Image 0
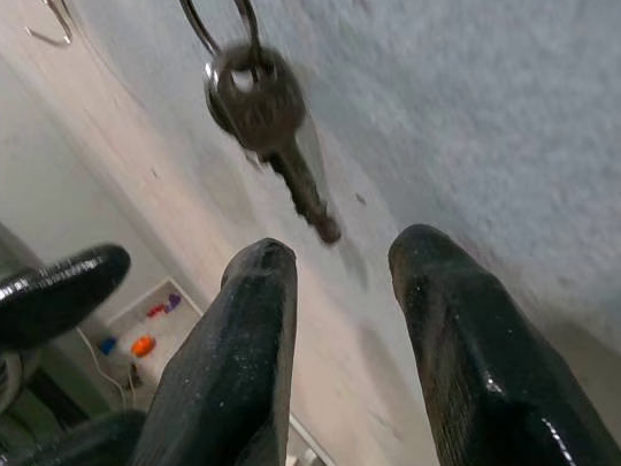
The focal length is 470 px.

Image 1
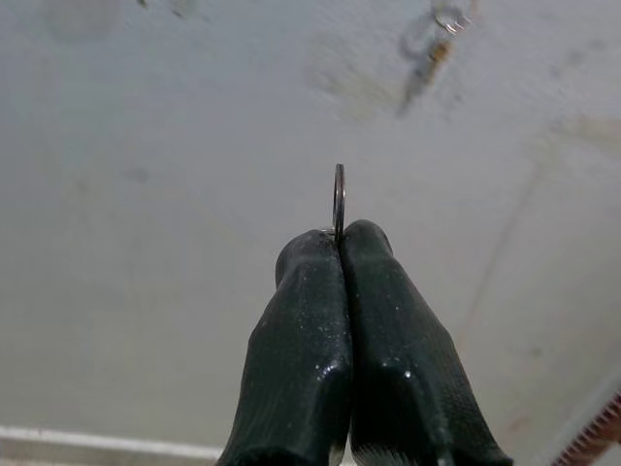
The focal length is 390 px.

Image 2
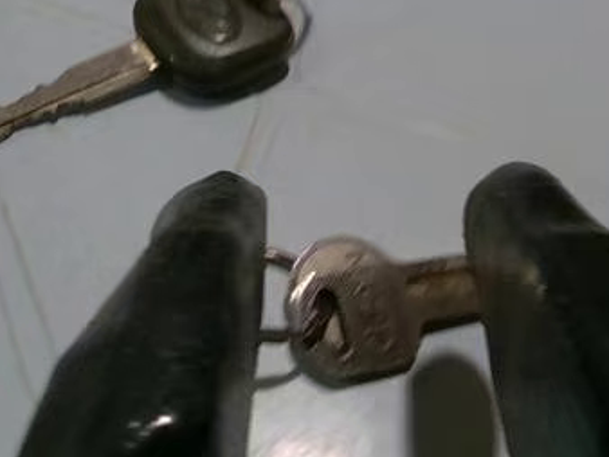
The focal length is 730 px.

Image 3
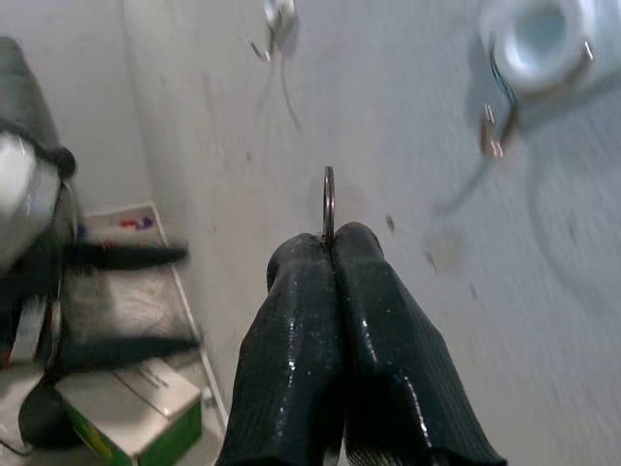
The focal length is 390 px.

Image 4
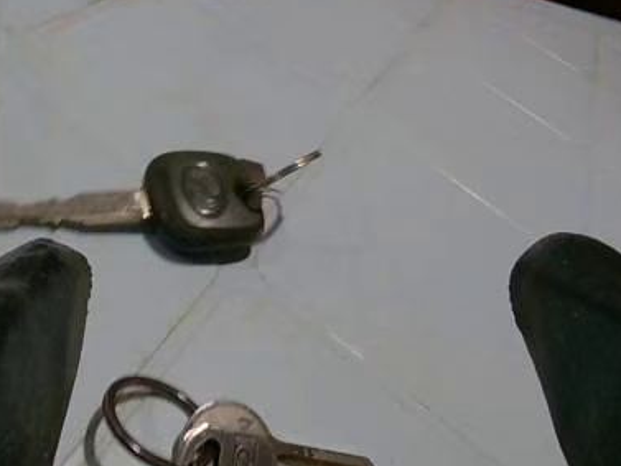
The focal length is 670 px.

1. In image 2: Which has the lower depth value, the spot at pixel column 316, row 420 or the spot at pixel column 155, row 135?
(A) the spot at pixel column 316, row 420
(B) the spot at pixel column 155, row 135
(A) the spot at pixel column 316, row 420
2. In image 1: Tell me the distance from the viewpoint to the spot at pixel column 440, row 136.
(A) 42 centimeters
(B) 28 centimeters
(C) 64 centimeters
(A) 42 centimeters
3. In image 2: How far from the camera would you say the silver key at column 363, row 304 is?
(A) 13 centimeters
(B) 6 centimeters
(A) 13 centimeters
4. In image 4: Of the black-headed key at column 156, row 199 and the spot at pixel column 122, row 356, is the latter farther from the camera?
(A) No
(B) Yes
(A) No
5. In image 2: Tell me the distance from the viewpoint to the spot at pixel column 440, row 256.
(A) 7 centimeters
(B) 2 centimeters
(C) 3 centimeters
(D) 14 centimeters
(D) 14 centimeters
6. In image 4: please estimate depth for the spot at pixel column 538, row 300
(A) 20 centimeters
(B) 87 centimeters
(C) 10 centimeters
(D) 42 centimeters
(C) 10 centimeters
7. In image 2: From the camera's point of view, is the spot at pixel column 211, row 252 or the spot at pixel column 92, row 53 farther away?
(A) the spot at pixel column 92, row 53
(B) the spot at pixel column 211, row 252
(A) the spot at pixel column 92, row 53
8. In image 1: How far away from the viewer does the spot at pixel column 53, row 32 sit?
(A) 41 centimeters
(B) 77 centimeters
(A) 41 centimeters
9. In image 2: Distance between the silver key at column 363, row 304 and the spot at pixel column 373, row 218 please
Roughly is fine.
2 centimeters
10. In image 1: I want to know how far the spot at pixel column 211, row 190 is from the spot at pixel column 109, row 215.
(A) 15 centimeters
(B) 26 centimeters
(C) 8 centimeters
(A) 15 centimeters
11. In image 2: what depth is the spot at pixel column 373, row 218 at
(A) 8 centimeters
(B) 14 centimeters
(B) 14 centimeters
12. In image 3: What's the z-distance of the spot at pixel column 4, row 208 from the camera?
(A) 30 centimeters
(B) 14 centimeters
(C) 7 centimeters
(B) 14 centimeters
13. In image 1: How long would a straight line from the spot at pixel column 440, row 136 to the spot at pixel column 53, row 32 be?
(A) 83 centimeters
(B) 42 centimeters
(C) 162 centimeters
(B) 42 centimeters
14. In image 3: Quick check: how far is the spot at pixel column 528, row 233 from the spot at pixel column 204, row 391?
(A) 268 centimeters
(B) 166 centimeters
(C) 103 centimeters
(C) 103 centimeters
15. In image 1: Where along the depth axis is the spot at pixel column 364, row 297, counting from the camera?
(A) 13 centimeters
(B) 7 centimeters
(B) 7 centimeters
